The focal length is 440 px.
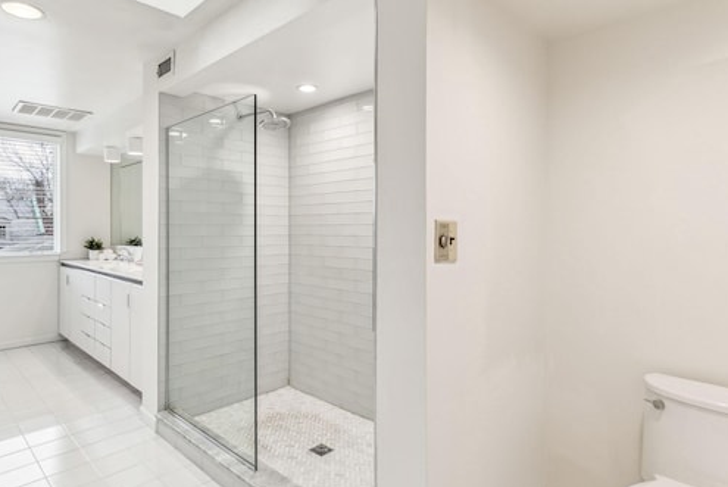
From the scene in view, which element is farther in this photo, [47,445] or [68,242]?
[68,242]

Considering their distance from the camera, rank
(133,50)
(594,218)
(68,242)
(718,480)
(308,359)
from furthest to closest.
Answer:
(68,242), (308,359), (133,50), (594,218), (718,480)

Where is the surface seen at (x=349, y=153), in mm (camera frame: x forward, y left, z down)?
(2968, 108, -609)

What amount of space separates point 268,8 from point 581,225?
166cm

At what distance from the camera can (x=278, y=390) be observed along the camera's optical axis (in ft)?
11.2

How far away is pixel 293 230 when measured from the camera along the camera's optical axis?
3427mm

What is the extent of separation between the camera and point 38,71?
9.21ft

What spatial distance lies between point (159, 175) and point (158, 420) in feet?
4.99

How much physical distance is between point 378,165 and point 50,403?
316 centimetres

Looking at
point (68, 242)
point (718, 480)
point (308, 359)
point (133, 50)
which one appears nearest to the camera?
point (718, 480)

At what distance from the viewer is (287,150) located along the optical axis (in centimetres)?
343

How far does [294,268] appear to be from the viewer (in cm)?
342

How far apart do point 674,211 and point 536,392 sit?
3.07 ft

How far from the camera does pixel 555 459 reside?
2.15m

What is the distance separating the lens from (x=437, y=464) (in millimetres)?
1473

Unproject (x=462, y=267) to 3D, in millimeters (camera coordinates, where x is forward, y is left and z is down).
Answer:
(1573, -332, 77)

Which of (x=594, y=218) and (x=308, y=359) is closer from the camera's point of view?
(x=594, y=218)

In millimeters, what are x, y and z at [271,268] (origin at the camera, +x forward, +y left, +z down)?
(3358, 718, 187)

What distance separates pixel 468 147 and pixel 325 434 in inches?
78.6

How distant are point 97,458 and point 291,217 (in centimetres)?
197

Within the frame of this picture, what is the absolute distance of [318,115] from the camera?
10.3ft

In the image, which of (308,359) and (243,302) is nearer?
(243,302)

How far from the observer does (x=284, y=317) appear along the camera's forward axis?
3.47 m
